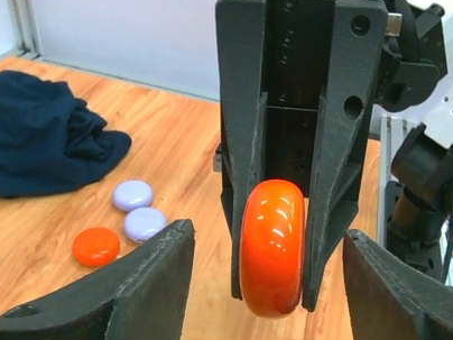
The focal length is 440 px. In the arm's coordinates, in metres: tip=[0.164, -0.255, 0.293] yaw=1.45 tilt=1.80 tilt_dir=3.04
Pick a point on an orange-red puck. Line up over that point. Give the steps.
Orange-red puck: at (96, 245)
Where the gripper would land: (264, 233)
Error right in the image ≈ -0.162 m
Error up in the image ≈ 0.223 m, ignoring height (the point only appears below the landing spot because of the viewpoint)
Image right, in the arm's axes = (cos(yaw), sin(yaw)) = (cos(1.45), sin(1.45)) = (0.121, 0.993)
Image up, in the arm's axes = (-sin(yaw), cos(yaw)) = (-0.993, 0.121)
Move = error right × image right + error up × image up = -0.162 × (0.121, 0.993) + 0.223 × (-0.993, 0.121) = (-0.241, -0.134) m
Target = tip + move = (0.164, -0.255) + (-0.241, -0.134) = (-0.077, -0.389) m
Length of the move = √((-0.241)² + (-0.134)²) = 0.276 m
Lined up before moving (within 0.02 m)? 0.276 ≥ 0.02, so no
